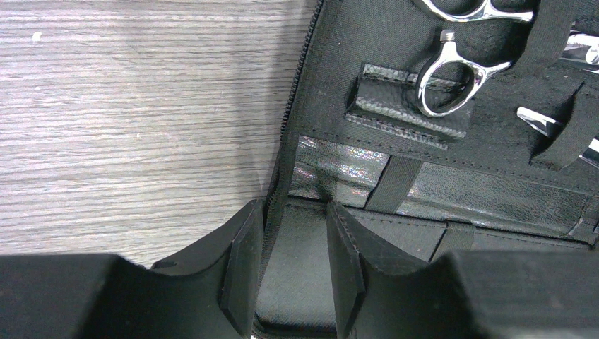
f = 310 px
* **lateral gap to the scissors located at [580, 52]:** 11.9cm to the right
